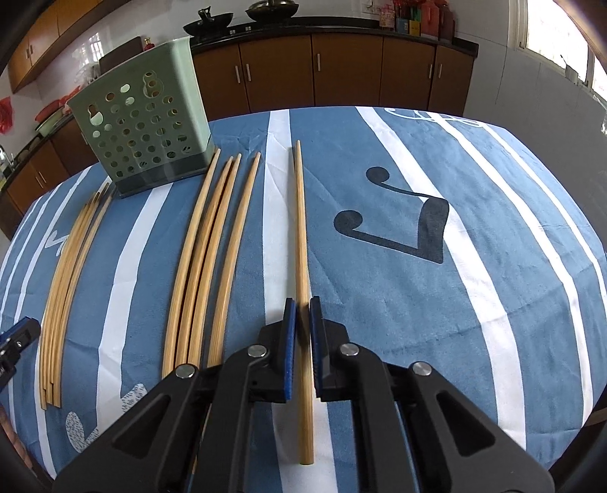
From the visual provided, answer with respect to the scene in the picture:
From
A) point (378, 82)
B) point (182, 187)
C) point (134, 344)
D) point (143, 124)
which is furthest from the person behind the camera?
point (378, 82)

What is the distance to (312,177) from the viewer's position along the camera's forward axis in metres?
0.20

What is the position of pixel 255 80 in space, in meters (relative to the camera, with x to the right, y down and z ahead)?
(-0.263, -0.898, 1.022)

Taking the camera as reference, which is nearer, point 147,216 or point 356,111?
point 147,216

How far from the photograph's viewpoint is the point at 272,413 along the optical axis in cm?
9.6

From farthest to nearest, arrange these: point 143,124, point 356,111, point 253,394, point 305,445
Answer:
1. point 356,111
2. point 143,124
3. point 305,445
4. point 253,394

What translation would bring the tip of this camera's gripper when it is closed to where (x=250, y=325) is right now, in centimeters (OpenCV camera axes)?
(-3.1, 0.9, -0.3)

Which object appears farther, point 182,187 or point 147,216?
point 182,187

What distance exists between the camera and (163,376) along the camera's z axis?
0.10 m

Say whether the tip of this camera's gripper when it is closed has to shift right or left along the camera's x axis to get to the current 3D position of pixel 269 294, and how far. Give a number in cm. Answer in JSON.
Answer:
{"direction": "left", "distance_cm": 2.1}

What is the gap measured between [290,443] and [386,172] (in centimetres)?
22.3

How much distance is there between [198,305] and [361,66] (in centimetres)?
144.0

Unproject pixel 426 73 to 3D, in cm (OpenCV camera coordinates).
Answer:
(78.0, -110.0, 103.0)

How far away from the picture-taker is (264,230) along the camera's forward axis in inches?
6.60

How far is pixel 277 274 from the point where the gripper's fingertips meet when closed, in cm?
3.0

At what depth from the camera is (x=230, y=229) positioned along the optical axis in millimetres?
171

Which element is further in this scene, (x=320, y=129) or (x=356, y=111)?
(x=356, y=111)

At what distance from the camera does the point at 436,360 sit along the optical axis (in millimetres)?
105

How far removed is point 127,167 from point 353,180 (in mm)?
235

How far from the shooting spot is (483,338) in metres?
0.11

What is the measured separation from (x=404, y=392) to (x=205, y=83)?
4.649 ft

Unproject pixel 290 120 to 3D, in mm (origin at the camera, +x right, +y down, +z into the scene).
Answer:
(-18, -172, 286)

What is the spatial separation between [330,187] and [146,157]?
0.19m

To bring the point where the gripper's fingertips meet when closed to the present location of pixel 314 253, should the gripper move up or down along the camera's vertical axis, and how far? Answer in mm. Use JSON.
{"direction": "up", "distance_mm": 32}

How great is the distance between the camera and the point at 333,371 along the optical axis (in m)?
0.07

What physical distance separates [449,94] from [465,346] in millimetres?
1787

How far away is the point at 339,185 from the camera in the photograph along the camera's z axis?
195mm
